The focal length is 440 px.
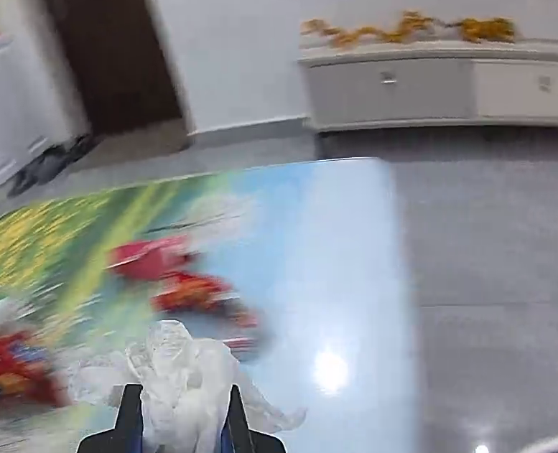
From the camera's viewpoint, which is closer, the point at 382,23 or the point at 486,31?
the point at 486,31

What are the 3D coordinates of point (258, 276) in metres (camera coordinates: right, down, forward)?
(-0.017, 0.040, 0.359)

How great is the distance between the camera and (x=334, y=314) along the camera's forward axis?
30.6cm

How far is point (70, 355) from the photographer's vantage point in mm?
308

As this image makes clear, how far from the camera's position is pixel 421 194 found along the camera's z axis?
1399 mm

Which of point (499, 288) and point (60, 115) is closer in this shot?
point (499, 288)

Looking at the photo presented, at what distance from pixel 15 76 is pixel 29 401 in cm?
270.2

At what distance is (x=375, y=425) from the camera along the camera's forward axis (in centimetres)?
22.2

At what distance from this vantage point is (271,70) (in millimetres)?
1898

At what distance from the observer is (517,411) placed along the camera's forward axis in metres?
0.680

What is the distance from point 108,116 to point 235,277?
276.3 cm

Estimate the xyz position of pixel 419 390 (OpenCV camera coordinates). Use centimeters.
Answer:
(8.5, 9.1, 23.7)

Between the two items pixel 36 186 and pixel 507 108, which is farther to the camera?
pixel 36 186

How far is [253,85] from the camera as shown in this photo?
1954 mm

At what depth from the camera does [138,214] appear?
1.655ft

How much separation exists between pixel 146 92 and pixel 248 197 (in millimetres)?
2431

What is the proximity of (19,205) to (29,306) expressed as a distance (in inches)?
79.63
